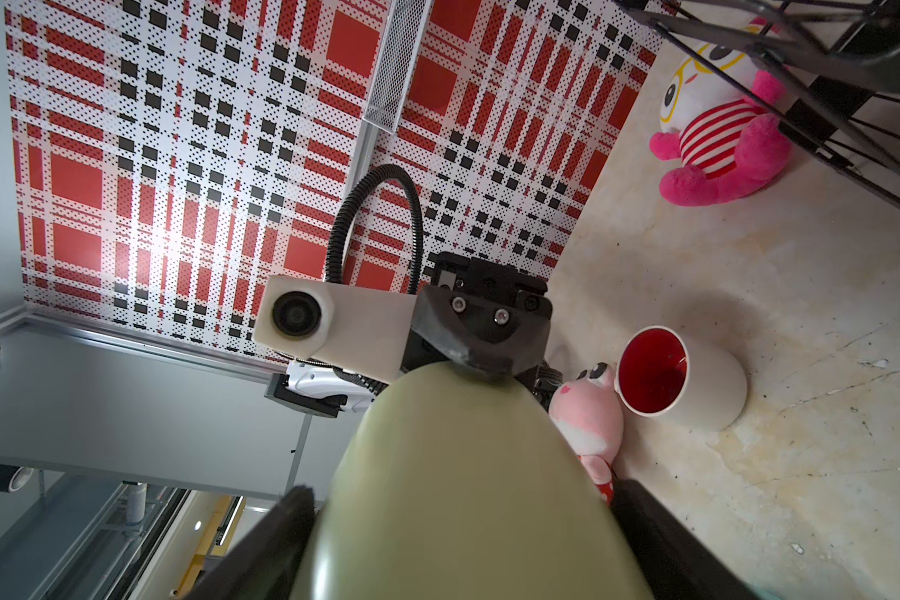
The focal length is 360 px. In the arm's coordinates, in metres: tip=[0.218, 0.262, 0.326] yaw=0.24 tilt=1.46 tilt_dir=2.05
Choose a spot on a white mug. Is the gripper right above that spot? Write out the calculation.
White mug: at (710, 383)
Going straight down, the gripper lands at: (464, 514)
Offset right in the image ≈ -0.042 m (as if seen from straight overhead; perspective puts the point's pixel right of the landing spot)
Offset up in the image ≈ 0.158 m
Image right, in the arm's axes = (cos(yaw), sin(yaw)) = (cos(0.24), sin(0.24)) = (0.971, 0.238)
Image up, in the arm's axes = (-sin(yaw), cos(yaw)) = (-0.238, 0.971)
Move = offset right × image right + offset up × image up = -0.042 × (0.971, 0.238) + 0.158 × (-0.238, 0.971) = (-0.078, 0.143) m
New position = tip + move = (0.218, 0.262) + (-0.078, 0.143) = (0.140, 0.405) m
Distance to move = √((-0.078)² + 0.143²) = 0.163 m
Lined up (within 0.02 m)? 0.163 ≥ 0.02, so no
